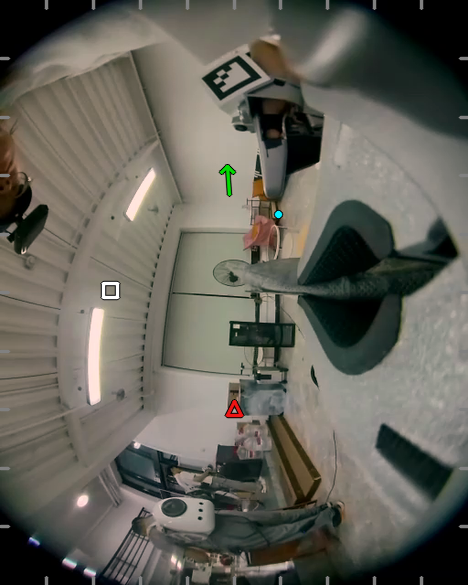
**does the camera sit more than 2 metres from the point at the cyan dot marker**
Yep

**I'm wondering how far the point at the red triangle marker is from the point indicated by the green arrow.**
5.52 metres

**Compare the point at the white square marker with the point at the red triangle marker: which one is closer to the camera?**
The point at the white square marker

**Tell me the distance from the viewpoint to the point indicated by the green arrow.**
2.67 metres

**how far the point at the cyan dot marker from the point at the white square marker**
3.94 metres

